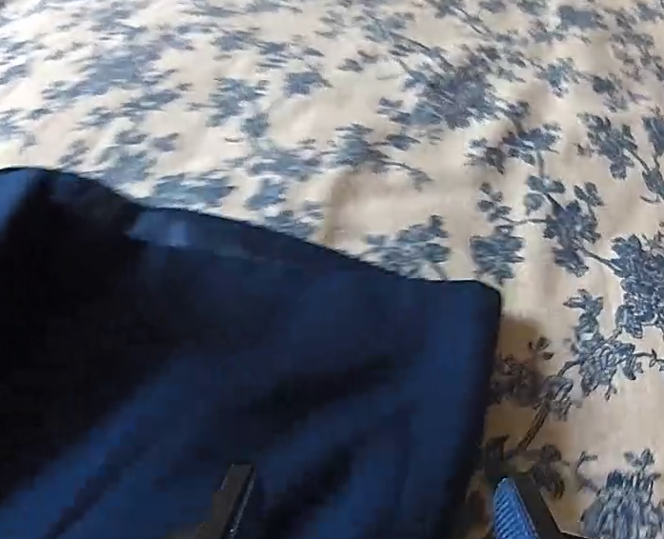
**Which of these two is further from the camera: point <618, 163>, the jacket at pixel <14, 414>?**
point <618, 163>

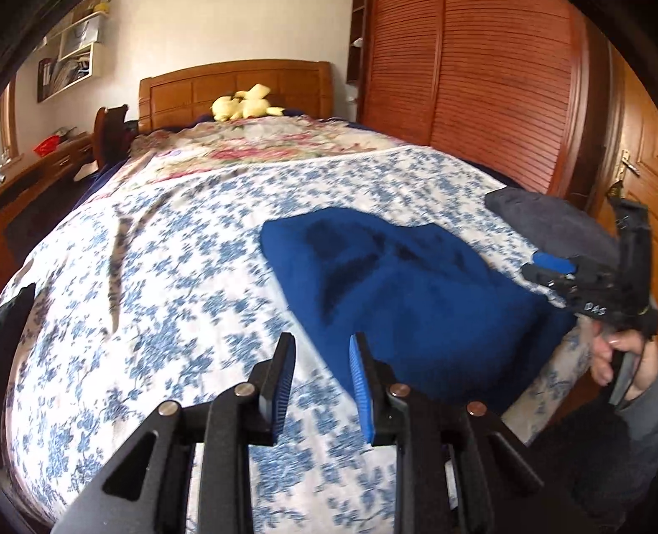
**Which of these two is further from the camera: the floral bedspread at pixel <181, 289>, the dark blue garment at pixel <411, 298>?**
the floral bedspread

